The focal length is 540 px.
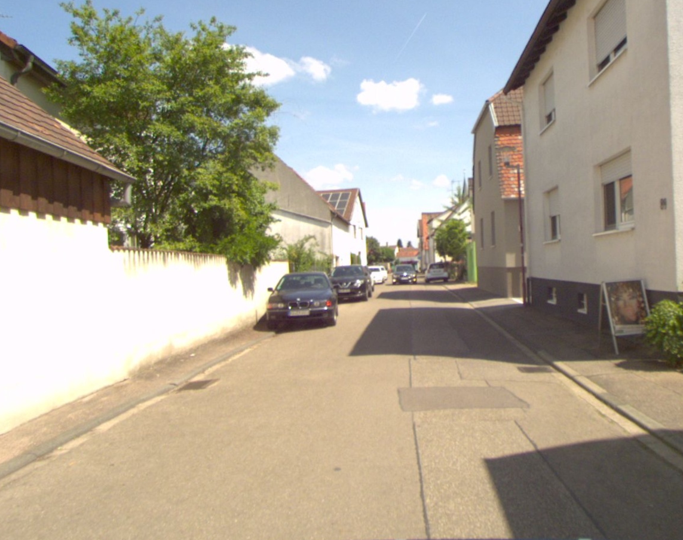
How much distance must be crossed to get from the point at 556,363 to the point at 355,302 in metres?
15.9

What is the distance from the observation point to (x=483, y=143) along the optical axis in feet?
83.8

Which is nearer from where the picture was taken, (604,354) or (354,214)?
(604,354)

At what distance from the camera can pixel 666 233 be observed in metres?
7.33

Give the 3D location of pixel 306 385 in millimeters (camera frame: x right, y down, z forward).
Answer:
(-447, 1636, 7832)

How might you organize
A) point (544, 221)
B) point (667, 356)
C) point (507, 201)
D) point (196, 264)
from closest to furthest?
point (667, 356), point (196, 264), point (544, 221), point (507, 201)

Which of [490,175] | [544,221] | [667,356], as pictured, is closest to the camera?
[667,356]

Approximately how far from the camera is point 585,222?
10.9m

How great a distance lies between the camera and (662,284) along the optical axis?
7.51m

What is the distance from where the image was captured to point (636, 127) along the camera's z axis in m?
8.16

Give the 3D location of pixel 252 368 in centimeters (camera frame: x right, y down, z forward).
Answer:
(-147, 170, 967)

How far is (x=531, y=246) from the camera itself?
52.9ft

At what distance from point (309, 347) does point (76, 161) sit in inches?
223

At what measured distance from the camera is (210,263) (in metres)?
12.1

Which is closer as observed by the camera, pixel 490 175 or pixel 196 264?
pixel 196 264

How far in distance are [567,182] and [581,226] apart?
55.4 inches

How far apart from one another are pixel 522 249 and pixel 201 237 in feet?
40.0

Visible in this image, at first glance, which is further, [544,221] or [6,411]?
[544,221]

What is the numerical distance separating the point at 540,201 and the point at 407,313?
553 centimetres

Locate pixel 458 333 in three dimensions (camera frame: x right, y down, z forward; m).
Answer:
(2.82, 1.51, 12.63)

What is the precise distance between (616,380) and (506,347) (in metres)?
3.52

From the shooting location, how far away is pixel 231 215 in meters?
13.0

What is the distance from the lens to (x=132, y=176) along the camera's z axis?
44.9 ft
